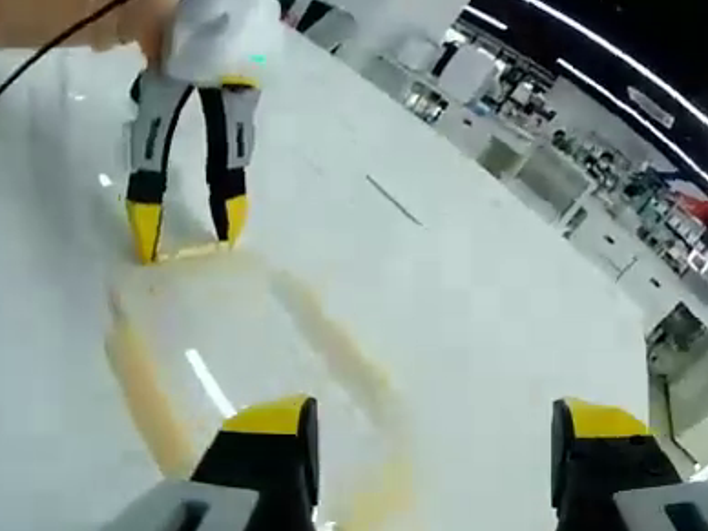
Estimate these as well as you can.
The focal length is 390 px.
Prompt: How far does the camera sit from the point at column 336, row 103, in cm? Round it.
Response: Around 79 cm.

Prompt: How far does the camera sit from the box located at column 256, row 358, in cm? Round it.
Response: Around 24 cm.

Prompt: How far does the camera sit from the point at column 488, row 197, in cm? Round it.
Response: Around 83 cm.

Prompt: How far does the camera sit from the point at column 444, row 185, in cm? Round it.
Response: Around 71 cm.

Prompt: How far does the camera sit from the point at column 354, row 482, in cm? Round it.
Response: Around 20 cm.

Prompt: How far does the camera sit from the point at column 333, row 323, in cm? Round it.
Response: Around 29 cm.

